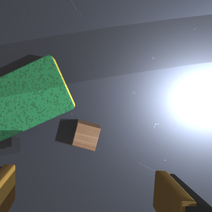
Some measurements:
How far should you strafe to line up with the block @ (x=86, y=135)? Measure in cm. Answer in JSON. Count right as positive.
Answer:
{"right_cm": 0.3}
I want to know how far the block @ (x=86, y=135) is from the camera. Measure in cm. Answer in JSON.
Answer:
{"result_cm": 20.9}
